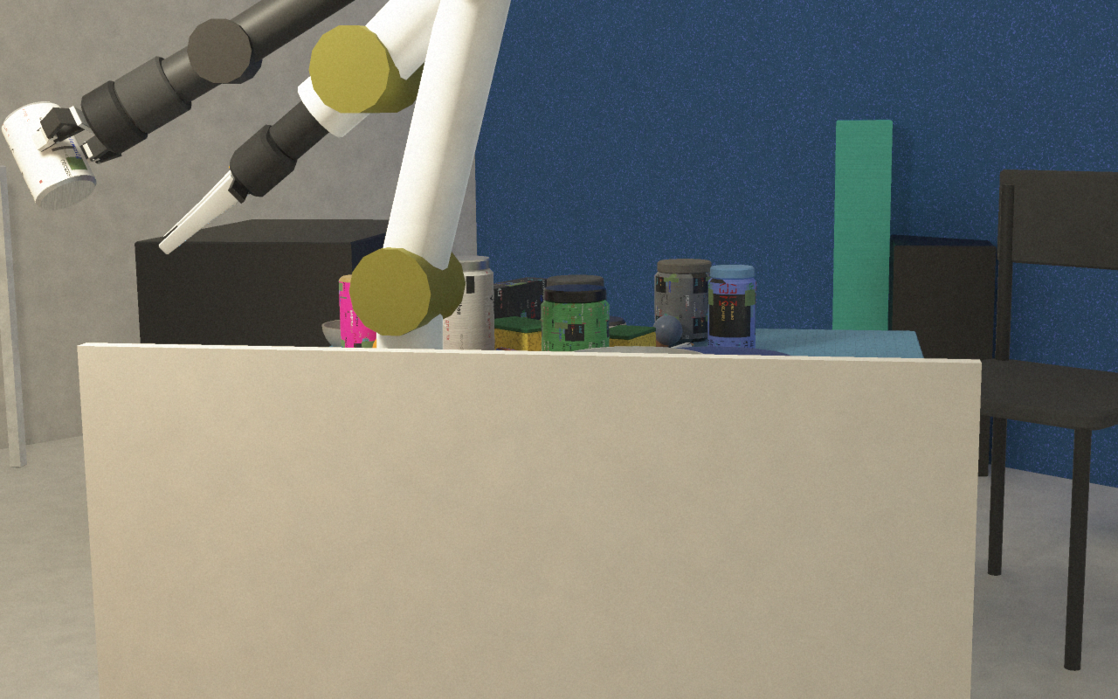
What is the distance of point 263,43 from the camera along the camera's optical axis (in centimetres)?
172.1

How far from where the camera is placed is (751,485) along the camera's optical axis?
4.485ft

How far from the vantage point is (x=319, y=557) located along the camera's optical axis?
145.9 cm

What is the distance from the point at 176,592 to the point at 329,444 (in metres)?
0.230

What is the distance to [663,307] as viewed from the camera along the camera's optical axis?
2148mm

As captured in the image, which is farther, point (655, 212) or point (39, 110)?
point (655, 212)

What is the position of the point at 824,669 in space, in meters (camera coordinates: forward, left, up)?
(1.382, -0.248, -0.298)

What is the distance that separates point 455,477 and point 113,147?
25.21 inches

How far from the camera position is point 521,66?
5.304 meters

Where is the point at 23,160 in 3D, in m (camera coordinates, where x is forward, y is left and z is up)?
(1.734, 0.627, 0.221)

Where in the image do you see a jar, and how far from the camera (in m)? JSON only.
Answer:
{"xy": [732, 306], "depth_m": 2.034}

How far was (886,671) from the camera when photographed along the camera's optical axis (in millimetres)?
1371

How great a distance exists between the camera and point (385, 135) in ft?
17.268

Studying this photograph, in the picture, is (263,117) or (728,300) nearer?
(728,300)

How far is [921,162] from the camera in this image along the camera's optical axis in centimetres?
414.2

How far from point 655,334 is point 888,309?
235.7 cm

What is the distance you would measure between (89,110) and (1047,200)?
1.955 m

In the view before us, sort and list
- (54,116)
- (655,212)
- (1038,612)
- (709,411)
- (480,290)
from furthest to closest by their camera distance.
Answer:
1. (655,212)
2. (1038,612)
3. (480,290)
4. (54,116)
5. (709,411)
